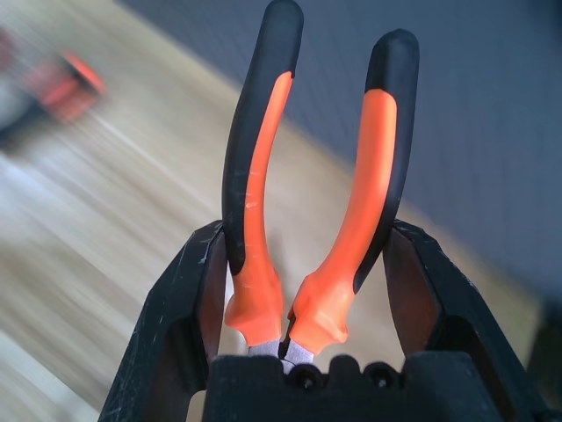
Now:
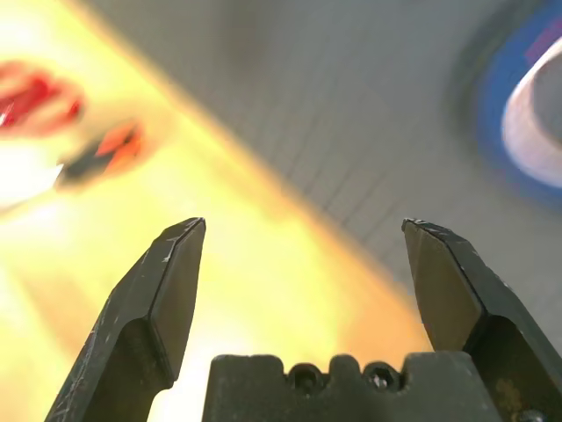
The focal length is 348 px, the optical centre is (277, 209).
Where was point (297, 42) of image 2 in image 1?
out of view
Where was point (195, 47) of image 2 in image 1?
out of view
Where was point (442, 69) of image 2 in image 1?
out of view
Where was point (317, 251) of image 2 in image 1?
[326, 166]
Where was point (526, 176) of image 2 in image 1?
out of view
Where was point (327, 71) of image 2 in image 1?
out of view
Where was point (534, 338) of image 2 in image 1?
on the gripper
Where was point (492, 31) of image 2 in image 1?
out of view
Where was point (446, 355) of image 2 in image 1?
on the gripper
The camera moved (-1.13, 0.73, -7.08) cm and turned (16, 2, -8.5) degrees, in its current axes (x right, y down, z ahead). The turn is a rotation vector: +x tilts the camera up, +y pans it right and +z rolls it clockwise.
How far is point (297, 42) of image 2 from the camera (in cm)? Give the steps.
Match in image 1: out of view, so can't triangulate
Depth by eye: about 26.7 cm
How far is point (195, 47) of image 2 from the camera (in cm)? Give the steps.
Match in image 1: out of view, so can't triangulate
Depth by eye: about 34.3 cm
